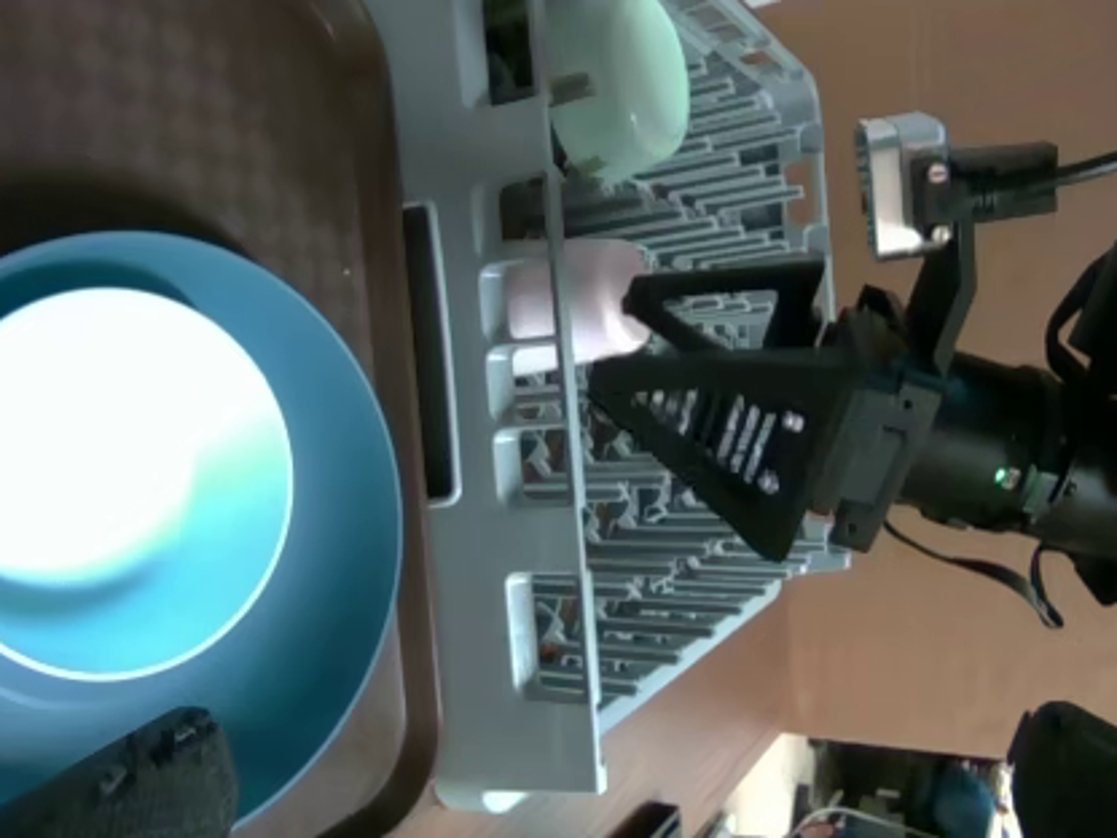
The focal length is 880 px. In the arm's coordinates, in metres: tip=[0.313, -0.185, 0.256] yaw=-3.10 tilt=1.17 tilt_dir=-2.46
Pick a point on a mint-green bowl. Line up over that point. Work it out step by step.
Mint-green bowl: pixel (616, 79)
Spot straight below the gripper: left of the image
Gap right in the image ~ 0.312 m
Gap up in the image ~ 0.279 m
Image right, in the arm's axes = (cos(yaw), sin(yaw)) = (cos(-3.10), sin(-3.10)) = (-0.999, -0.042)
Image up, in the arm's axes = (-sin(yaw), cos(yaw)) = (0.042, -0.999)
Move = gap right * image right + gap up * image up = 0.312 * (-0.999, -0.042) + 0.279 * (0.042, -0.999) = (-0.300, -0.292) m
Target = tip + move = (0.313, -0.185) + (-0.300, -0.292) = (0.013, -0.477) m
Distance to move = sqrt((-0.300)**2 + (-0.292)**2) = 0.419 m
Already lined up (within 0.02 m)? 0.419 >= 0.02, so no
